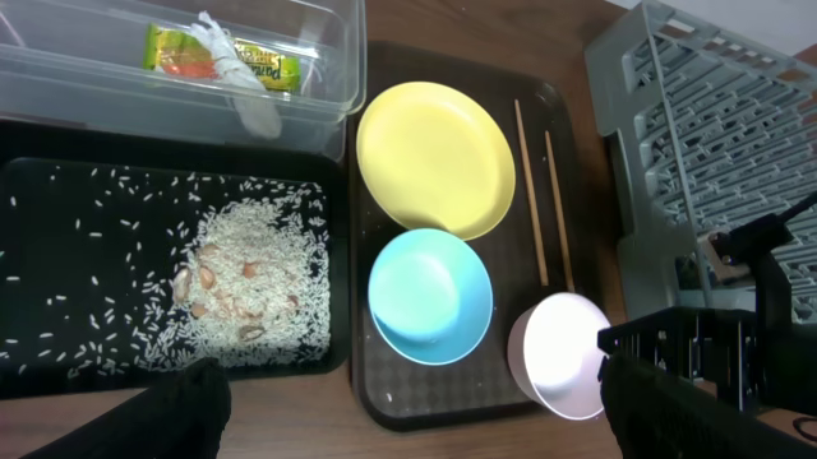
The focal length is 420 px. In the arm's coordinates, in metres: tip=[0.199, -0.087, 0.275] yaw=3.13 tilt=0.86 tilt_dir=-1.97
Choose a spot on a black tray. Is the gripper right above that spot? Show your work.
Black tray: pixel (52, 255)
Going straight down, the gripper lands at: (274, 367)
Gap right in the image ≈ -0.166 m
Gap up in the image ≈ 0.078 m
Image right, in the arm's axes = (cos(yaw), sin(yaw)) = (cos(3.13), sin(3.13)) = (-1.000, 0.012)
Image up, in the arm's axes = (-sin(yaw), cos(yaw)) = (-0.012, -1.000)
Move = gap right * image right + gap up * image up = -0.166 * (-1.000, 0.012) + 0.078 * (-0.012, -1.000) = (0.165, -0.080) m
Target = tip + move = (0.199, -0.087) + (0.165, -0.080) = (0.364, -0.167) m
Distance to move = sqrt(0.165^2 + (-0.080)^2) = 0.183 m
Lined up (within 0.02 m)? 0.183 >= 0.02, so no
